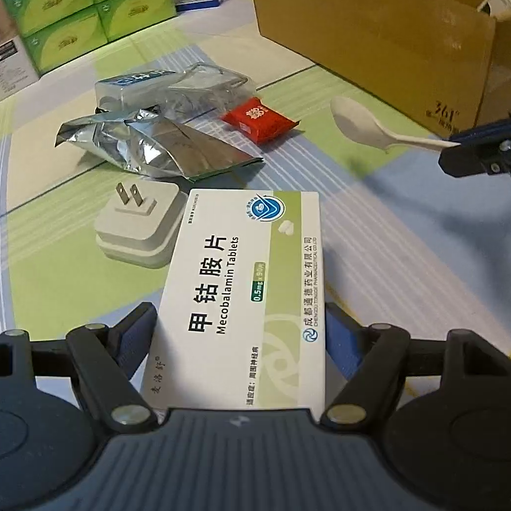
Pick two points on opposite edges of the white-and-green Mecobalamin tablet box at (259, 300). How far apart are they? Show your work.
True size ~ 6.7 cm
Edge pixels: (161, 297), (322, 303)
Apparent size = sqrt((322 - 161)**2 + (303 - 297)**2) = 161 px
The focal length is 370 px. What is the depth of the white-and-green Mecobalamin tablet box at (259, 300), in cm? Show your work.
Depth = focal length * true size / apparent size = 370 * 6.7 / 161 = 15.4 cm
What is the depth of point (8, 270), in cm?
27.9
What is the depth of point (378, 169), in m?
0.281
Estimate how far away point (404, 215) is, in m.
0.248
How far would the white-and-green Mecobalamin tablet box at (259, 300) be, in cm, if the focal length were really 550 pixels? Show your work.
Depth = focal length * true size / apparent size = 550 * 6.7 / 161 = 22.9 cm
